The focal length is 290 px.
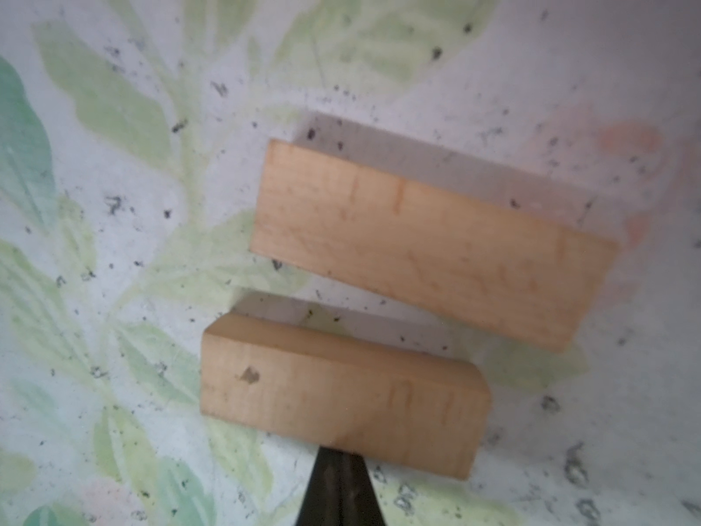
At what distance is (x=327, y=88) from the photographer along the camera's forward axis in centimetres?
7.4

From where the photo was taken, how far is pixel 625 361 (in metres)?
0.079

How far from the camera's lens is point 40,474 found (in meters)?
0.114

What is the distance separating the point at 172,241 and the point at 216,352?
3.5cm

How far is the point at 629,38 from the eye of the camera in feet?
0.219

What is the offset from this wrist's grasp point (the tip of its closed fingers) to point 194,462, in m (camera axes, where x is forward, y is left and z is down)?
(0.012, 0.053, 0.014)

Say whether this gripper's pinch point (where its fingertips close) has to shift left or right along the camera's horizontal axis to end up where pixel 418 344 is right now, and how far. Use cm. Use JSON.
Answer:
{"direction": "right", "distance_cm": 2.4}

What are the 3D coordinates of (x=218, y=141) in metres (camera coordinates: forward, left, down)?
(0.080, 0.036, -0.030)

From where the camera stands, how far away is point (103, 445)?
0.107 meters

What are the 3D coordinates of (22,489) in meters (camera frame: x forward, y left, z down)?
(0.118, 0.144, 0.092)

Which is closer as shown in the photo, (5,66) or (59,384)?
(5,66)

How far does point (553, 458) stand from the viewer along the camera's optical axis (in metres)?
0.087

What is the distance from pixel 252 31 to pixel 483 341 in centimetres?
9.5

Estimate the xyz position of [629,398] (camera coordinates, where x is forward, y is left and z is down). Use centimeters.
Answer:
(8.1, -7.6, 3.4)

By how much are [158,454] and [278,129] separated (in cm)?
11.6

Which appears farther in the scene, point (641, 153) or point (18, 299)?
point (18, 299)

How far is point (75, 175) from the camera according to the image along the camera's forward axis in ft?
0.283

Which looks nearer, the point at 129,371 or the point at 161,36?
the point at 161,36

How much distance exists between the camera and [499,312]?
0.216 ft

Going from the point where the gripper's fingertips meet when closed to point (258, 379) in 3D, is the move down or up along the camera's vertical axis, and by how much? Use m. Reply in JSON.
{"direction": "up", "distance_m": 0.026}

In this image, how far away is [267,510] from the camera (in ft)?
0.341

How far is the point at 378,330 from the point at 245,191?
0.052m

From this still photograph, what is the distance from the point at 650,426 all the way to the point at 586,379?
22 mm

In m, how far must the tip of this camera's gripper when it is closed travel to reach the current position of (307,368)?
0.035

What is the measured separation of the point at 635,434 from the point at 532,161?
3.02 inches
